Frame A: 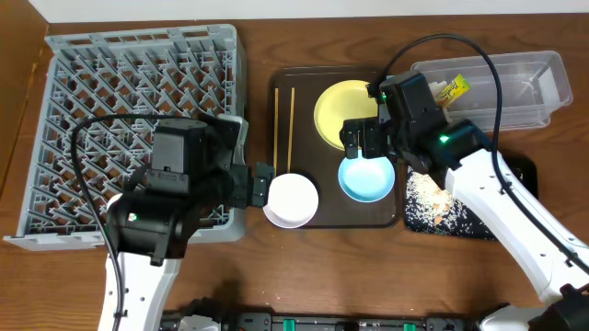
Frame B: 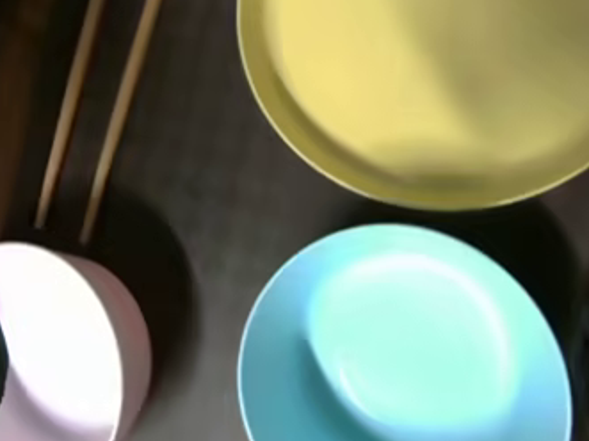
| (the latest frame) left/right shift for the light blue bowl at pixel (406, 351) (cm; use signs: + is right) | 5.6 |
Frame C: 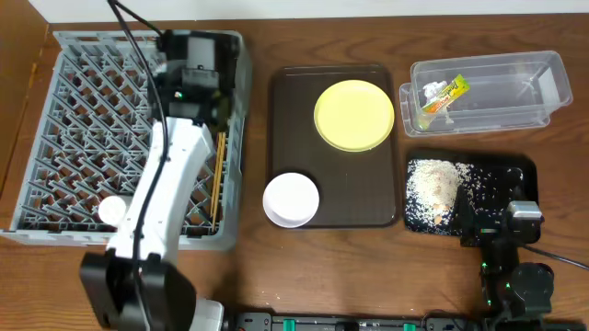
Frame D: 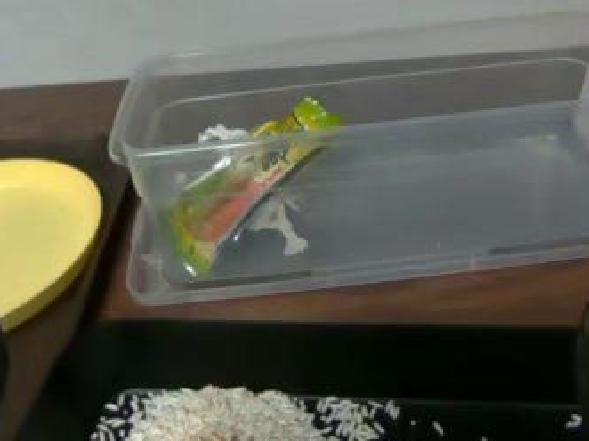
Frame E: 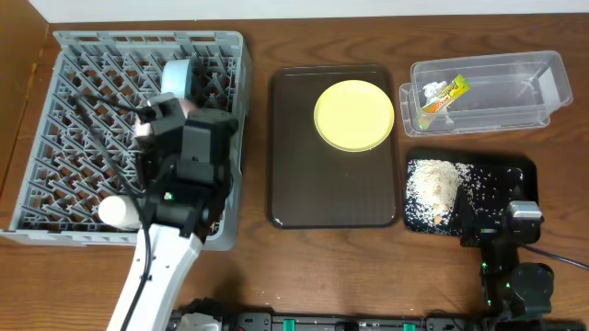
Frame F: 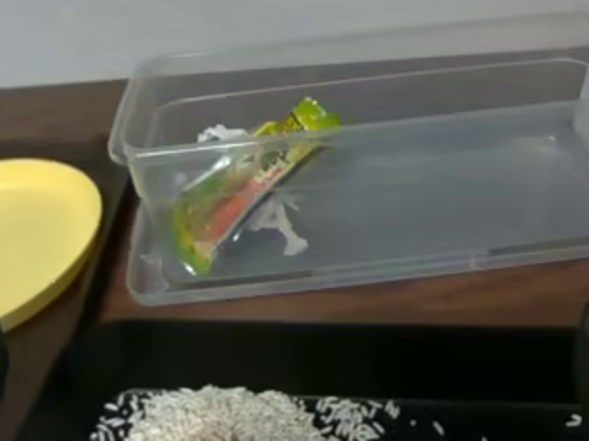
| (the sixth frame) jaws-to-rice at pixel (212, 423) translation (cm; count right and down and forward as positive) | [-3.0, 15.2, 11.2] |
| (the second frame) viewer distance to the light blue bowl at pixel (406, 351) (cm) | 25.3 |
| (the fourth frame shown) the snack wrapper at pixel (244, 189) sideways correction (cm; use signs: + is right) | -2.1 |
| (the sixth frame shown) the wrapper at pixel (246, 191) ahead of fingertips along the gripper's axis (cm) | 22.2 |
